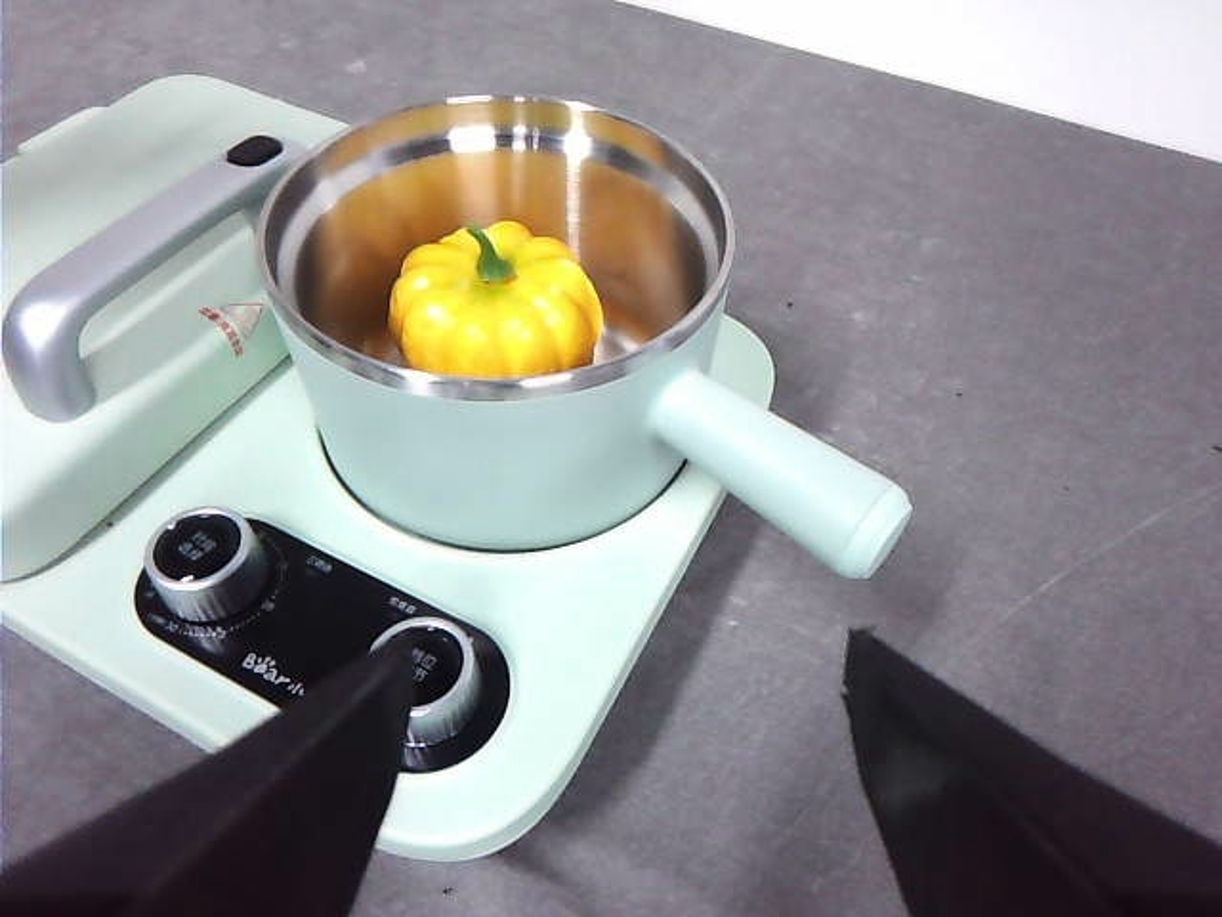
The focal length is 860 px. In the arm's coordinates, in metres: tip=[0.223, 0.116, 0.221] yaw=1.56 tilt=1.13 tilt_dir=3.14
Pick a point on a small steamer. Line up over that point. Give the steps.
Small steamer: at (512, 436)
Where the gripper would land: below the image
Error right in the image ≈ -0.035 m
Error up in the image ≈ 0.120 m
Image right, in the arm's axes = (cos(yaw), sin(yaw)) = (cos(1.56), sin(1.56)) = (0.011, 1.000)
Image up, in the arm's axes = (-sin(yaw), cos(yaw)) = (-1.000, 0.011)
Move = error right × image right + error up × image up = -0.035 × (0.011, 1.000) + 0.120 × (-1.000, 0.011) = (-0.120, -0.034) m
Goal = tip + move = (0.223, 0.116) + (-0.120, -0.034) = (0.103, 0.082) m
Length of the move = √((-0.120)² + (-0.034)²) = 0.125 m
Lined up already (within 0.02 m)? 0.125 ≥ 0.02, so no
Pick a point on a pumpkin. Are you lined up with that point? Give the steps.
Pumpkin: at (493, 304)
Where the gripper would land: below the image
Error right in the image ≈ -0.051 m
Error up in the image ≈ 0.196 m
Image right, in the arm's axes = (cos(yaw), sin(yaw)) = (cos(1.56), sin(1.56)) = (0.011, 1.000)
Image up, in the arm's axes = (-sin(yaw), cos(yaw)) = (-1.000, 0.011)
Move = error right × image right + error up × image up = -0.051 × (0.011, 1.000) + 0.196 × (-1.000, 0.011) = (-0.197, -0.049) m
Goal = tip + move = (0.223, 0.116) + (-0.197, -0.049) = (0.026, 0.067) m
Length of the move = √((-0.197)² + (-0.049)²) = 0.203 m
Lined up (within 0.02 m)? 0.203 ≥ 0.02, so no
